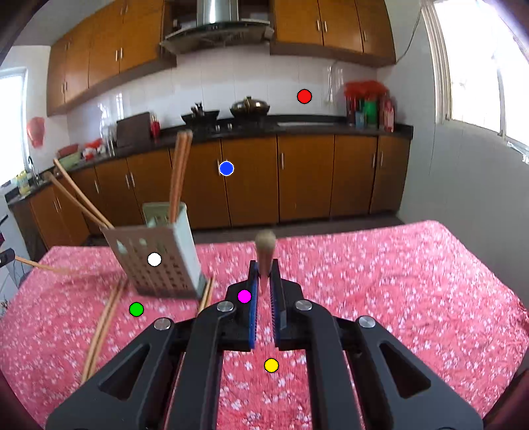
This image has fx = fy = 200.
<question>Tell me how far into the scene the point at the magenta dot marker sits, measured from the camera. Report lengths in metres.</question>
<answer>~0.083 meters</answer>
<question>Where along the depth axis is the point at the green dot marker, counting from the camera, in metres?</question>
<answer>~0.259 meters</answer>
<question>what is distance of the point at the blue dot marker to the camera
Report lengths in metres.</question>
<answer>~1.351 meters</answer>
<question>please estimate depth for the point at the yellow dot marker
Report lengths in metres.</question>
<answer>~0.193 meters</answer>
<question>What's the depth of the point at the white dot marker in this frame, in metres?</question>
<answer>~0.248 meters</answer>
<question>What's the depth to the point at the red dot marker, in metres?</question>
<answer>~1.642 meters</answer>
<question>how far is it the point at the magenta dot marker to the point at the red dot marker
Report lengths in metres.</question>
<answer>~1.961 meters</answer>
